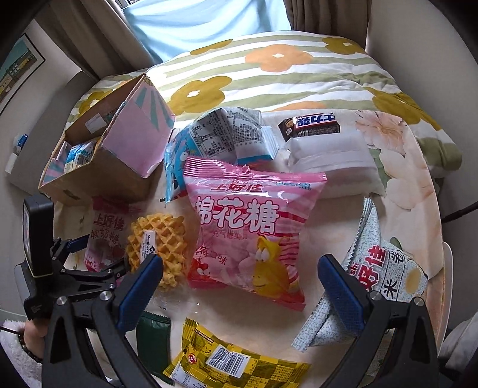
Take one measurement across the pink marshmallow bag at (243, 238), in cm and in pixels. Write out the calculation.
Actual size ~ 8.9 cm
Edge pixels: (235, 287), (256, 171)
Size in pixels = sqrt((256 - 235)**2 + (287 - 171)**2) = 118 px
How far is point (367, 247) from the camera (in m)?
0.099
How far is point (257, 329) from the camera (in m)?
0.143
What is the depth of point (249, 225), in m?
0.117
